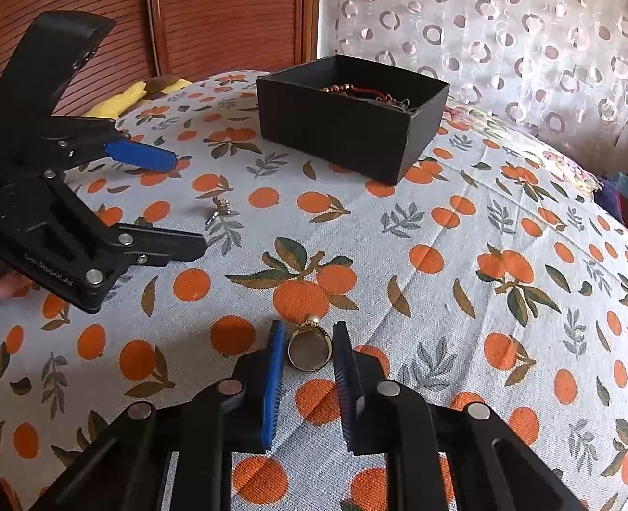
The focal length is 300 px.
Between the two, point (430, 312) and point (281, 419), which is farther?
point (430, 312)

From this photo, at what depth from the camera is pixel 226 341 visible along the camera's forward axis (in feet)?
0.417

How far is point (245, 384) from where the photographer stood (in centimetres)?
7.8

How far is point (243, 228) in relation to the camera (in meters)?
0.173

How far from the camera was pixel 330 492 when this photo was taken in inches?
3.39

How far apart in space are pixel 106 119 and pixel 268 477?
25.4 cm

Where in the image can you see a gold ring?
(305, 348)

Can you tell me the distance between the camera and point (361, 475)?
0.091 metres

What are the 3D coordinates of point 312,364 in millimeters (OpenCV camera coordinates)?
(-1, 46, 120)

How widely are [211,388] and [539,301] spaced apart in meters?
0.181

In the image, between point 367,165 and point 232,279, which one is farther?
point 367,165

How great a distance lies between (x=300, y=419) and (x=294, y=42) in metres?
1.443

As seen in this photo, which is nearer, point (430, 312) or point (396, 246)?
point (430, 312)

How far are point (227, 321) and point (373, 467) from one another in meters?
0.092

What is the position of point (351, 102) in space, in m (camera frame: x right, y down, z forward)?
(0.024, -0.099, 0.174)

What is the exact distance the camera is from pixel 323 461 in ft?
0.311

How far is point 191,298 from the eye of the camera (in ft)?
0.463

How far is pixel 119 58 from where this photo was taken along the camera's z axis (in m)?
0.583
